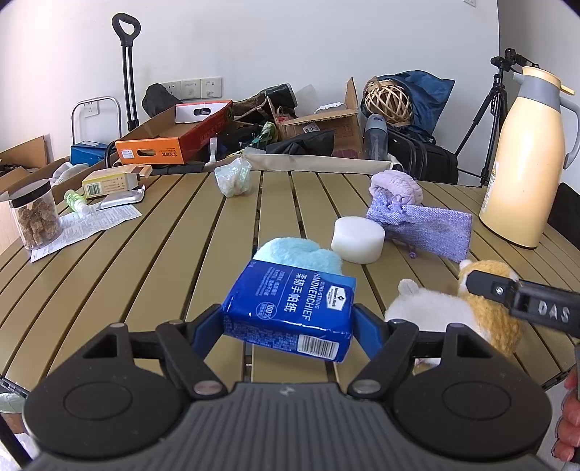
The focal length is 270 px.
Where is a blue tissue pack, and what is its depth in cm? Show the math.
Position in the image: (276, 306)
Edges: (227, 296), (350, 321)
Apparent size = √((350 − 227)² + (321 − 296)²) = 126 px
Physical size ≈ 6.7 cm
Depth = focal length × physical size / apparent size = 270 × 6.7 / 126 = 14.4 cm
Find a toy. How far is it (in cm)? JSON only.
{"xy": [504, 331], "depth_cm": 14.1}
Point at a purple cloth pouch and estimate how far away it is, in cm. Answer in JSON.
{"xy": [439, 231], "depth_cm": 28.9}
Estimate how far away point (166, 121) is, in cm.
78.8
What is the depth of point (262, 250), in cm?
24.6
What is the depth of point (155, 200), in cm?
44.2
